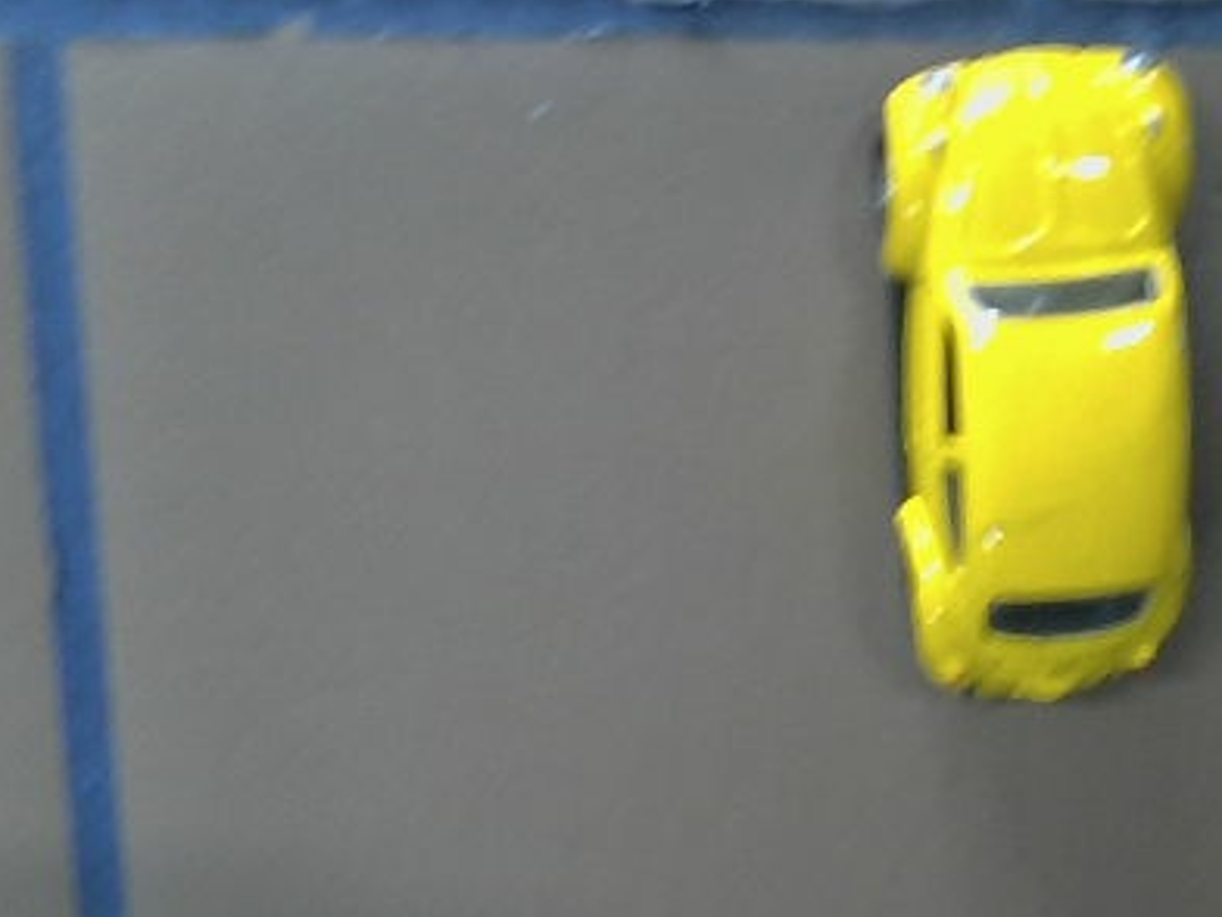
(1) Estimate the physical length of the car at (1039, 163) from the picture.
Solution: 10.7 cm
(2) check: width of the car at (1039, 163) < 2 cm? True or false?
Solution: false
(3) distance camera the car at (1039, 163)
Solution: 22.5 cm
